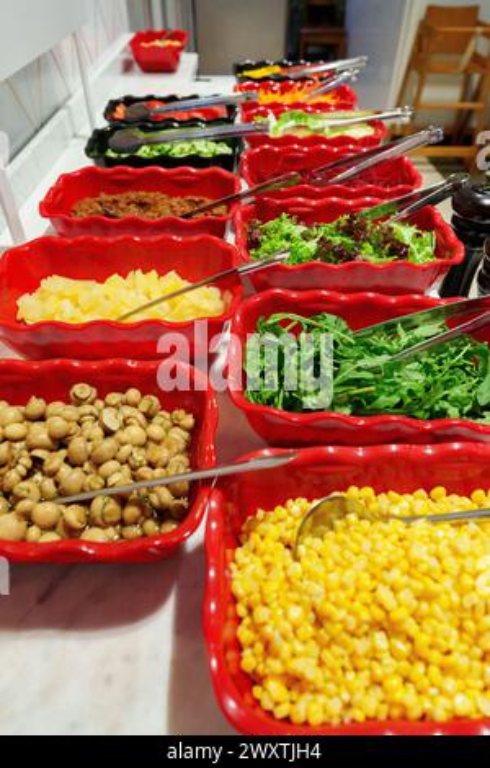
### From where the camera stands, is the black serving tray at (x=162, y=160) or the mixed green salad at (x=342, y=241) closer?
mixed green salad

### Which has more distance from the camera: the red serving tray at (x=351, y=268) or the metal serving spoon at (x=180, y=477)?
red serving tray

